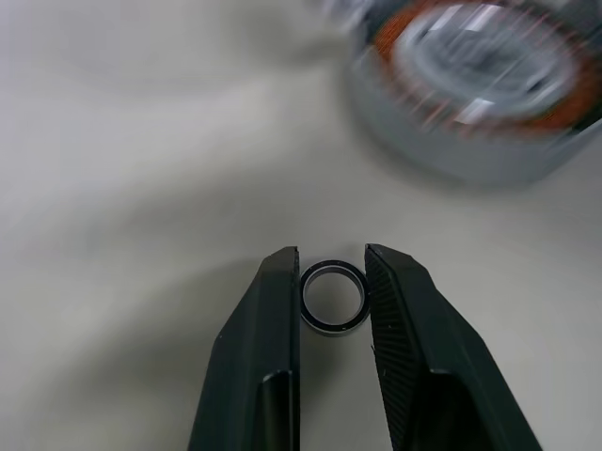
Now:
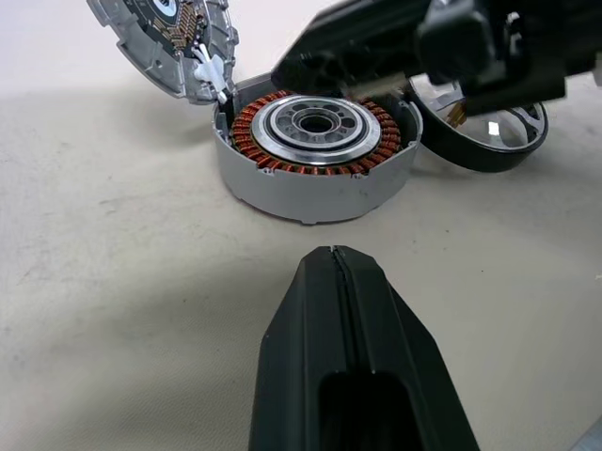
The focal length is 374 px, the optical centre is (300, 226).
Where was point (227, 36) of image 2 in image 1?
out of view
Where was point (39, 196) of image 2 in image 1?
[116, 132]
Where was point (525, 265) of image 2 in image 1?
out of view
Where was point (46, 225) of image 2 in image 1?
[130, 170]
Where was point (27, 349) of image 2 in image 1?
[130, 326]
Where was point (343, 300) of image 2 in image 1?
on the gripper
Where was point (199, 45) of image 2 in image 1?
out of view
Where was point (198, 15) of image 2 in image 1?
out of view
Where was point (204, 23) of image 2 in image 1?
out of view
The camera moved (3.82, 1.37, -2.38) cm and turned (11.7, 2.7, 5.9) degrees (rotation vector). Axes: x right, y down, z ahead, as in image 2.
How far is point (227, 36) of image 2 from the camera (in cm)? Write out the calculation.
Match in image 1: out of view, so can't triangulate
Depth ≈ 18.9 cm
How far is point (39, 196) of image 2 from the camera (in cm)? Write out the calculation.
Match in image 1: (116, 132)
Lens distortion: small
Without the rotation = (116, 132) rotated by (-11.7, -2.7, -5.9) degrees = (94, 229)
Parallax in x = 94 - 39 = 55 px
Pixels from centre = 94 - 300 = -206 px
Depth = (focal length * move right - pixels from centre * move ahead) / parallax = (374 * 3.82 - (-206) * (-2.38)) / 55 = (1428.68 - 490.28) / 55 = 938.4 / 55 = 17.1 cm
